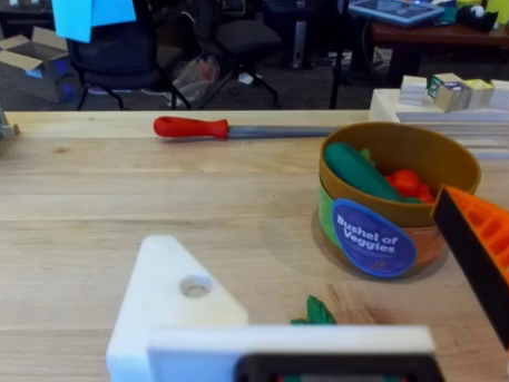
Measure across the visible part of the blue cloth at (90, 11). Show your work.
Physical size: about 31.8 cm
Edges: (54, 11), (134, 11)
Size in pixels = 134 - 54 = 80 px
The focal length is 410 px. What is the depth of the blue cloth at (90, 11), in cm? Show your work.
Depth = focal length * physical size / size in pixels = 410 * 31.8 / 80 = 163.0 cm
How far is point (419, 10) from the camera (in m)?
1.482
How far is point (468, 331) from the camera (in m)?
0.332
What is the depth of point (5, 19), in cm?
293.4
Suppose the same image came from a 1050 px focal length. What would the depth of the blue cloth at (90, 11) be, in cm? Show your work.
Depth = focal length * physical size / size in pixels = 1050 * 31.8 / 80 = 417.4 cm
